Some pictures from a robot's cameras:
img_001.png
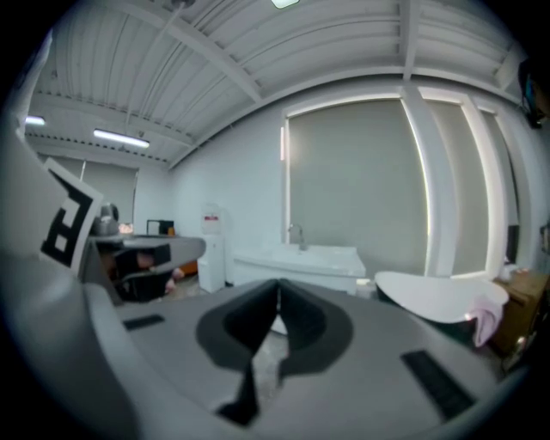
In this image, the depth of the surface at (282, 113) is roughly 1.43 metres.
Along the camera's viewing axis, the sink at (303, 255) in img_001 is 1.12 metres out.
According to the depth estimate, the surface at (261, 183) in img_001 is 1.54 metres from the camera.
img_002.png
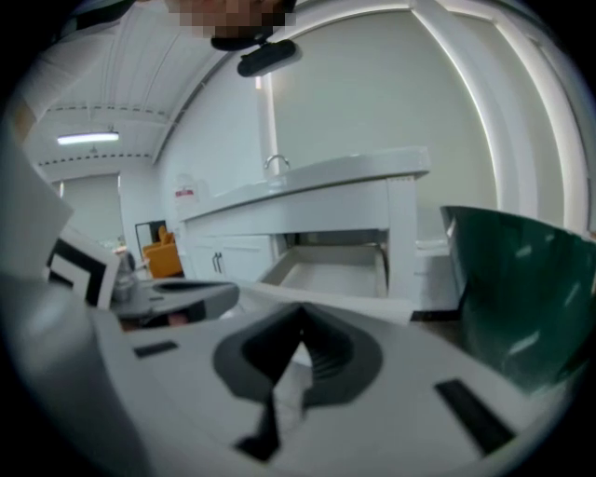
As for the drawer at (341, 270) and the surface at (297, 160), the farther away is the surface at (297, 160).
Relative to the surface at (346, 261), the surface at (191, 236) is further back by 0.25 metres.
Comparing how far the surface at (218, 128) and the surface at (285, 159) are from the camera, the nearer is the surface at (285, 159).
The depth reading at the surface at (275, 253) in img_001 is 1.24 metres.
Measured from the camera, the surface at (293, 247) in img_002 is 0.43 metres away.
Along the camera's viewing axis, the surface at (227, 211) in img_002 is 0.44 metres out.
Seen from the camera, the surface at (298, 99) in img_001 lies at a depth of 1.31 metres.
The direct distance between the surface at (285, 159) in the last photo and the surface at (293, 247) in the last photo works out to 0.56 metres.
